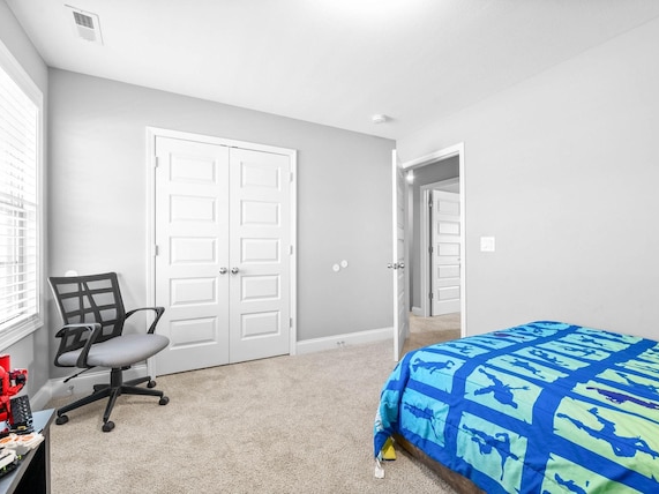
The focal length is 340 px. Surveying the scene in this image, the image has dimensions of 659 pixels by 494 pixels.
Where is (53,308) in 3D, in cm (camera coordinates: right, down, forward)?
(-212, 47, 254)

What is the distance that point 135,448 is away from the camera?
1.90 meters

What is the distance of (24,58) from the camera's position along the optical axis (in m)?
2.14

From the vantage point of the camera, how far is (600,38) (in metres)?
2.28

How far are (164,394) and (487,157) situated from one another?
3392 mm

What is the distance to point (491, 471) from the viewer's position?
1330 millimetres

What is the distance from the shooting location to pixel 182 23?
82.2 inches

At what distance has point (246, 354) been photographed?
3356 mm

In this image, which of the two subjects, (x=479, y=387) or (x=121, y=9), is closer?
(x=479, y=387)

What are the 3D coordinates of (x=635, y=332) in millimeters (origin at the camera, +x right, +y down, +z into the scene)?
(1931, 543, 2192)

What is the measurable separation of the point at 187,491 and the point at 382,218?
3.31 m

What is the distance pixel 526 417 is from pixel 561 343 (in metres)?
0.89

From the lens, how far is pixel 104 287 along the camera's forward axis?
8.84 ft

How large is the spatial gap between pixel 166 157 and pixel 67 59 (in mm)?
932

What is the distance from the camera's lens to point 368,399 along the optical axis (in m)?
2.53

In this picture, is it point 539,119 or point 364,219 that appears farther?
point 364,219

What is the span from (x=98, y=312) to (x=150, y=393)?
29.4 inches

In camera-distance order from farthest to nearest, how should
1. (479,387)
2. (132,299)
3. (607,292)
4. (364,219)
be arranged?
(364,219) → (132,299) → (607,292) → (479,387)

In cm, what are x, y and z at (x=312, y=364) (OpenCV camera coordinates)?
(-17, 115, 332)

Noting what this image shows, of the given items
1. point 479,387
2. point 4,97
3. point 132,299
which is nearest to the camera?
point 479,387

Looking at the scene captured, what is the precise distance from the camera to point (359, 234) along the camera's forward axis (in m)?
4.06

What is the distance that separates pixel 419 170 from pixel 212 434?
16.1 ft
